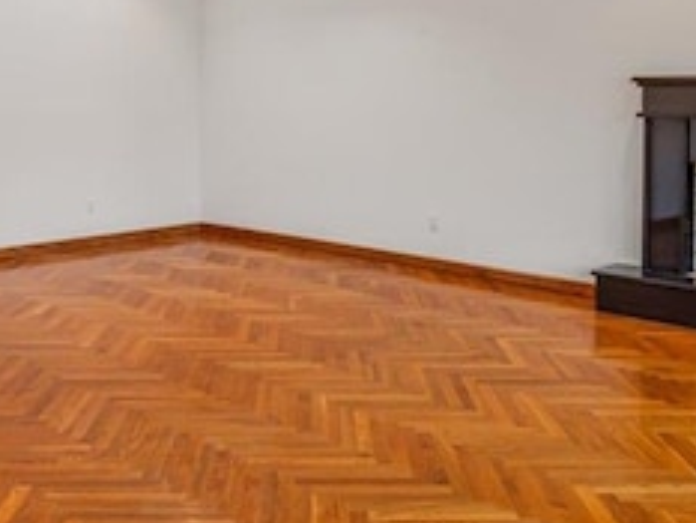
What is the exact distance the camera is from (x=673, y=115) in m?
4.84

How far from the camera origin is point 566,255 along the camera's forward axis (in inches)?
217

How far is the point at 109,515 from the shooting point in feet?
8.87

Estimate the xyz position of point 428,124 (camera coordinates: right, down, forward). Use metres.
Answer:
(0.55, -0.96, 6.10)

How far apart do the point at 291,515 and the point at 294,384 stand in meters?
1.16

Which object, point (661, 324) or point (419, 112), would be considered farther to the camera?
point (419, 112)

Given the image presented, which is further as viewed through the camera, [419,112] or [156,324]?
[419,112]

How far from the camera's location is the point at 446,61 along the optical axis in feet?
19.4

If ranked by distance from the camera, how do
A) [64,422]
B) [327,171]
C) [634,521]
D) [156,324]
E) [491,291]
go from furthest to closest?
[327,171]
[491,291]
[156,324]
[64,422]
[634,521]

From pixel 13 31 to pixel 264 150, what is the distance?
2123mm

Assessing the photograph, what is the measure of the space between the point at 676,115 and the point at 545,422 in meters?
2.21

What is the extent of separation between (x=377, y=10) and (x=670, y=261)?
2.69 metres

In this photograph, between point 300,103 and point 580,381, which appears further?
point 300,103

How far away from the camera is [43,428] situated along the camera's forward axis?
3338 millimetres

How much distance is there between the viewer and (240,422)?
342 centimetres

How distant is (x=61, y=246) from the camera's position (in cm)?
679

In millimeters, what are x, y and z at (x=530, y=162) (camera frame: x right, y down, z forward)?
(1136, -636, 5604)

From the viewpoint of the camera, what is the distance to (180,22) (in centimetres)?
736

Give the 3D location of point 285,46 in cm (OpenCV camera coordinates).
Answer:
(-50, -171, 690)

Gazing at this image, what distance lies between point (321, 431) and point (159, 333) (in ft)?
5.06

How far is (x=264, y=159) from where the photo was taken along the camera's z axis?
720cm

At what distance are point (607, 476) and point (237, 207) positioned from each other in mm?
4941

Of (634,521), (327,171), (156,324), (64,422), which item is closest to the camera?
(634,521)
